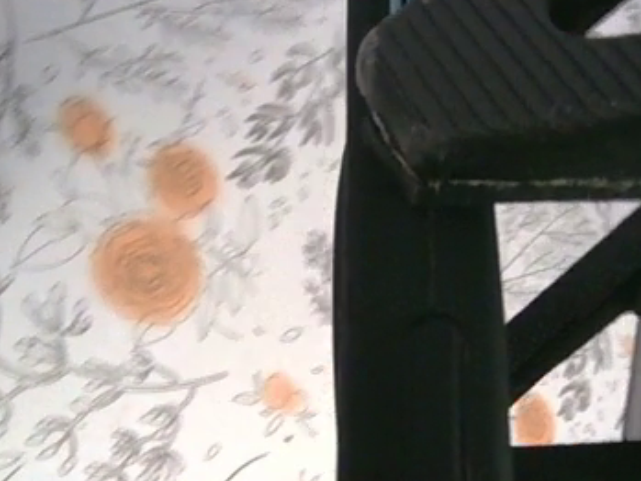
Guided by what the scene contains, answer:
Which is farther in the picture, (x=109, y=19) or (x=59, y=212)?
(x=109, y=19)

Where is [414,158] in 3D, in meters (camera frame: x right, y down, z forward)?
(0.007, -0.006, 0.061)

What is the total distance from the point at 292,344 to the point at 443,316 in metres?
0.261

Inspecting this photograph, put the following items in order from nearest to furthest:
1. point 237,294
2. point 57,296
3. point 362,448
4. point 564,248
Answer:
point 362,448
point 57,296
point 237,294
point 564,248

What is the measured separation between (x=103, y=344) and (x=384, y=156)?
225 mm

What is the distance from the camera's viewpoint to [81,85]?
0.983 feet

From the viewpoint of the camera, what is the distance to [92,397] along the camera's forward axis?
26.4 centimetres

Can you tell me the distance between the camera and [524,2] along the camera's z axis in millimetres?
67

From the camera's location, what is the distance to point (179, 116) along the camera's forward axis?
31.9 cm

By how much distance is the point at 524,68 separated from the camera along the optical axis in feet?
0.206

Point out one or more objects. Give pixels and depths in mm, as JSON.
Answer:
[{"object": "case", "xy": [417, 314], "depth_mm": 57}]

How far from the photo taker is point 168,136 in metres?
0.313

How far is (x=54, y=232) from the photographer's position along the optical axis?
27.5 centimetres

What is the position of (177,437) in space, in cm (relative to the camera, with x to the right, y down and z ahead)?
(-4.9, 6.8, 27.5)

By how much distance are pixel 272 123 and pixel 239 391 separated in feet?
0.382

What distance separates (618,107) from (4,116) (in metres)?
0.256

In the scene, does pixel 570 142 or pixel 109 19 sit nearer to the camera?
pixel 570 142

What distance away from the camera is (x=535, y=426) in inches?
14.85
